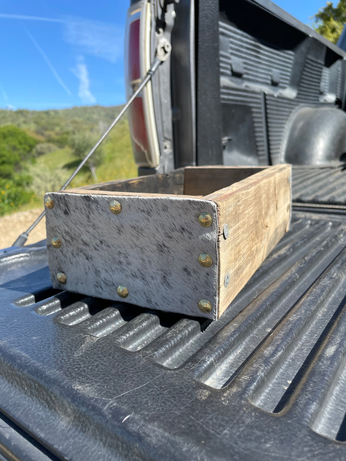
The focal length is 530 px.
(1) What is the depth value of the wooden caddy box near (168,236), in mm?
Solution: Approximately 615 millimeters.
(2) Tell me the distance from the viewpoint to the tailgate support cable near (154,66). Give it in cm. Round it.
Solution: Estimated at 99 centimeters.
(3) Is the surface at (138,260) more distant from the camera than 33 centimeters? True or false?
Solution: True.
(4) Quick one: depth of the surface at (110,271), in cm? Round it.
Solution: Somewhere near 66 centimeters.
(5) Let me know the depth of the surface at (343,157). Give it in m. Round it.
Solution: 1.49 meters or so.
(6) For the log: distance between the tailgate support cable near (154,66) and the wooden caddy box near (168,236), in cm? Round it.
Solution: ~50 centimeters
